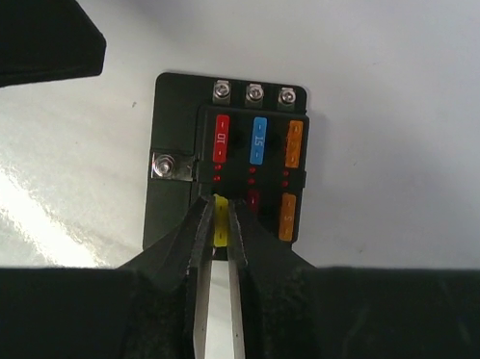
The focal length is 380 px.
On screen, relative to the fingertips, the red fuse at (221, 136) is higher.
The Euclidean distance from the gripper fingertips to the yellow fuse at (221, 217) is 0.3 inches.
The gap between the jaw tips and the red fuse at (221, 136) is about 1.1 inches.
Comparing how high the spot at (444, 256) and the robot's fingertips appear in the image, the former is lower.
